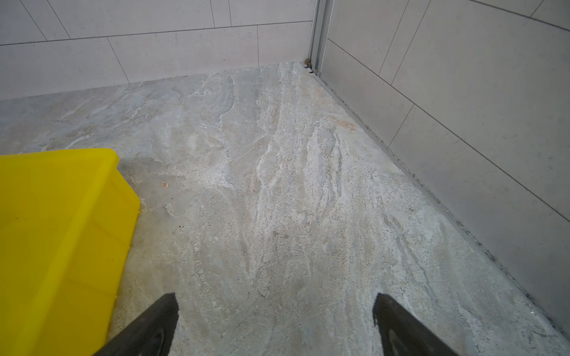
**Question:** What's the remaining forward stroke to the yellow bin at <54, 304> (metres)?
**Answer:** roughly 0.027 m

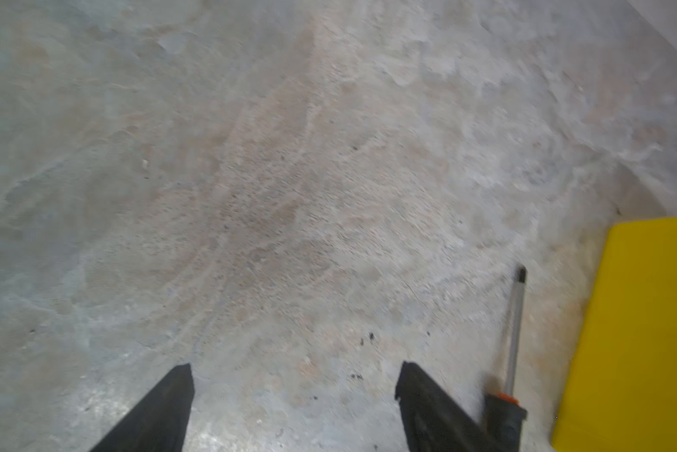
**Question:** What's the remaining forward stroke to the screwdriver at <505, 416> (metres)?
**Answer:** roughly 0.059 m

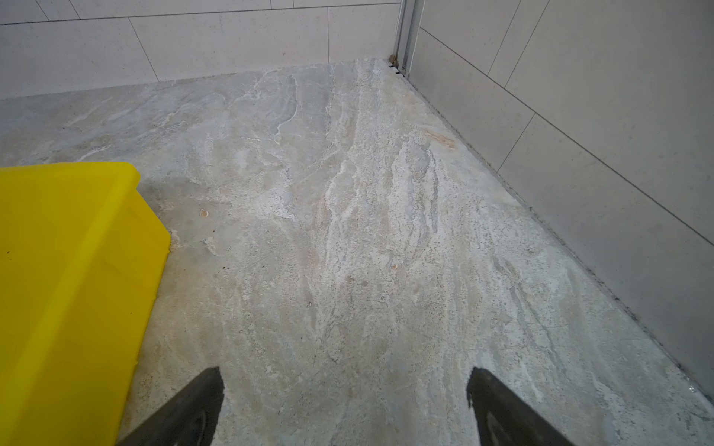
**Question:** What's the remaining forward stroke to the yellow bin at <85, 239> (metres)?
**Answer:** roughly 0.082 m

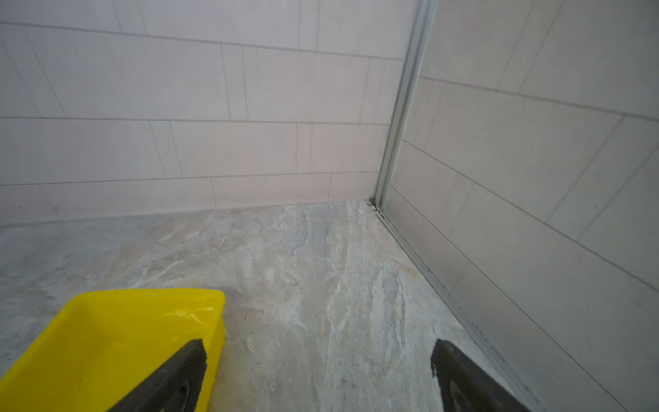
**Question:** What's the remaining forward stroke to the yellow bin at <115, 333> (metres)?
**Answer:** roughly 0.144 m

